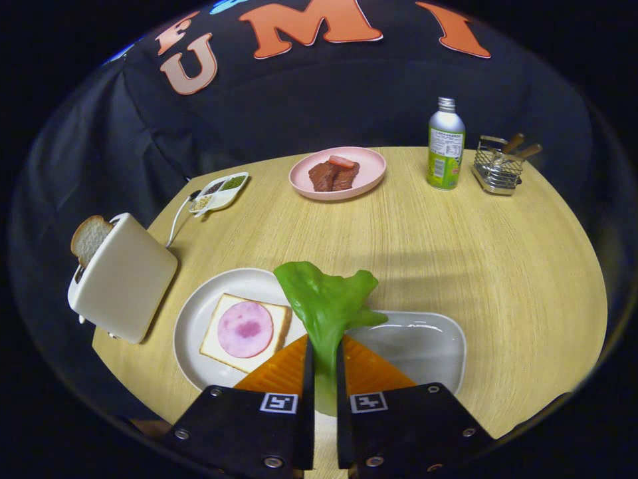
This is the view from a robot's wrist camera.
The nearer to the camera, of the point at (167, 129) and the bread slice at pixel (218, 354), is the bread slice at pixel (218, 354).
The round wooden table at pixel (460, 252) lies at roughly 0.252 m from the camera.
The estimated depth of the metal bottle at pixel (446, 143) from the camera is 0.266 m.
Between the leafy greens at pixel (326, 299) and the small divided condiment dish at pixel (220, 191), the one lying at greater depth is the small divided condiment dish.
